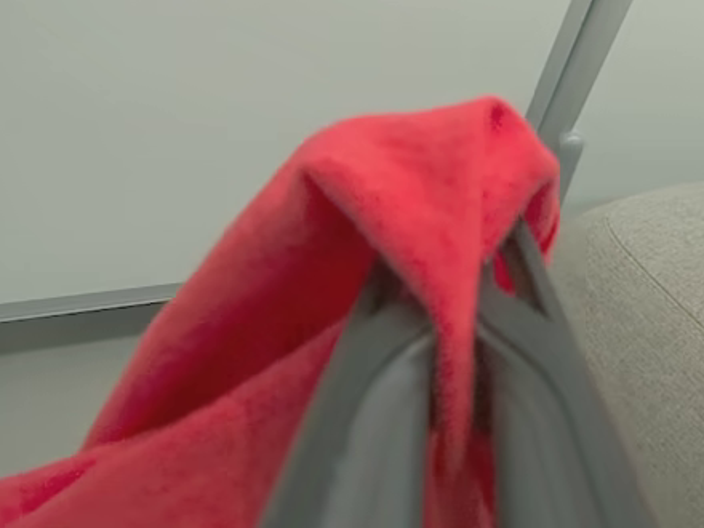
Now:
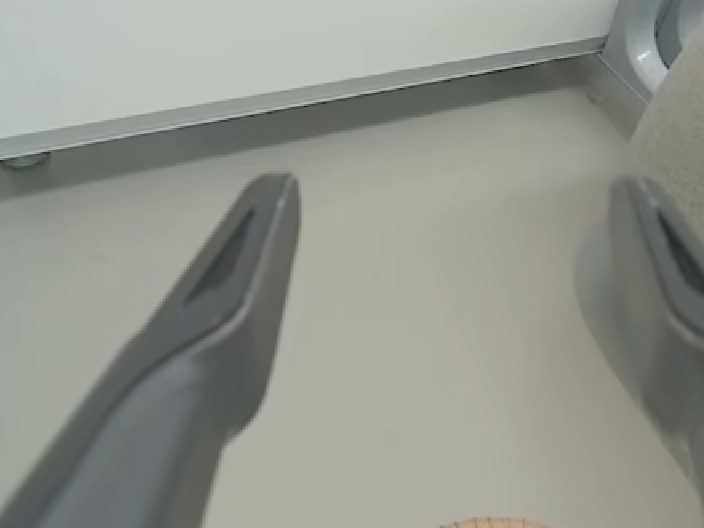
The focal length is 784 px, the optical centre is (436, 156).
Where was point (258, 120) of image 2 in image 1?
[133, 309]
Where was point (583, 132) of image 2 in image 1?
hidden
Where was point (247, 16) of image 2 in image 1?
[134, 219]
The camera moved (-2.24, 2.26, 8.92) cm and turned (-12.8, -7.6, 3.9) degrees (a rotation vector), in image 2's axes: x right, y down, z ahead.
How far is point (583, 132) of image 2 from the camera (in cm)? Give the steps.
Match in image 1: hidden, so can't triangulate
Depth by eye ≈ 79.8 cm
